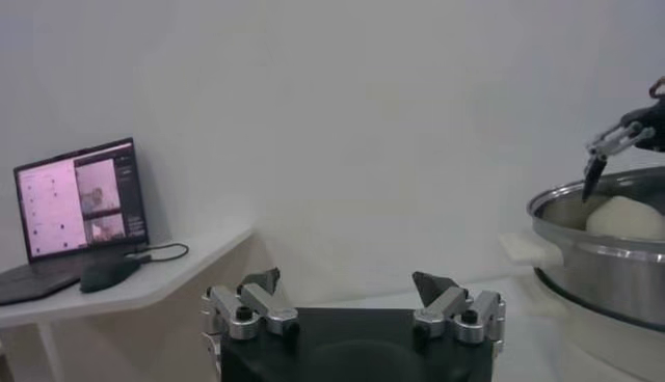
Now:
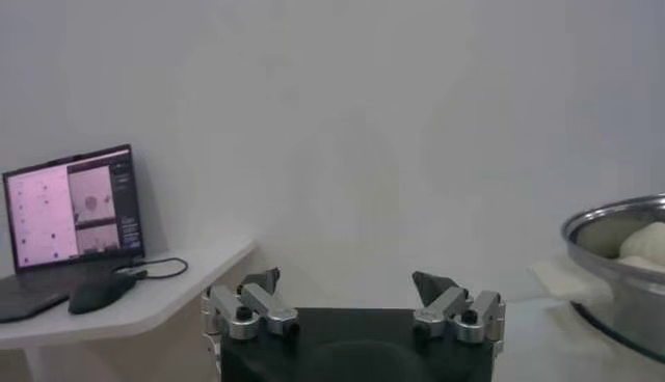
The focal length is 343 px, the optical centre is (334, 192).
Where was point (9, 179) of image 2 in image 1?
[20, 173]
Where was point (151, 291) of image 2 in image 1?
[155, 271]
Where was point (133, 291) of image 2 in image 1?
[138, 272]
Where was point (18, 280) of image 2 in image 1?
[31, 268]
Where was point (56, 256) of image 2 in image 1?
[66, 246]
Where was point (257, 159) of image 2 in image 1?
[253, 149]
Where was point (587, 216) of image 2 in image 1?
[553, 193]
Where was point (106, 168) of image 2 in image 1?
[110, 161]
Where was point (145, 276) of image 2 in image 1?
[150, 260]
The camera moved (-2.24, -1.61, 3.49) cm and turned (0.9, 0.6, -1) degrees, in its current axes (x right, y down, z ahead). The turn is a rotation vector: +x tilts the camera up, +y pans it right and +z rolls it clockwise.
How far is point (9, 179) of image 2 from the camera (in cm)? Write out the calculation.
Same point in image 1: (20, 173)
Lens distortion: small
Corrected for the turn = (20, 173) rotated by (-0.9, -0.6, 1) degrees = (14, 173)
Shift in y = 173 - 179 = -6 px, too small to triangulate
Estimated depth ≈ 81.1 cm
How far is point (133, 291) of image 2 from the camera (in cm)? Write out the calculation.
Same point in image 1: (138, 272)
Lens distortion: small
Corrected for the turn = (138, 272) rotated by (-0.9, -0.6, 1) degrees = (131, 275)
Shift in y = 275 - 291 = -16 px
Pixels from centre = 275 - 192 = 83 px
Depth = (focal length × move down - pixels from centre × move ahead) / shift = (343 × (-1.61) - 83 × 3.49) / (-16) = (-552.23 - 289.67) / (-16) = -841.9 / (-16) = 52.6 cm
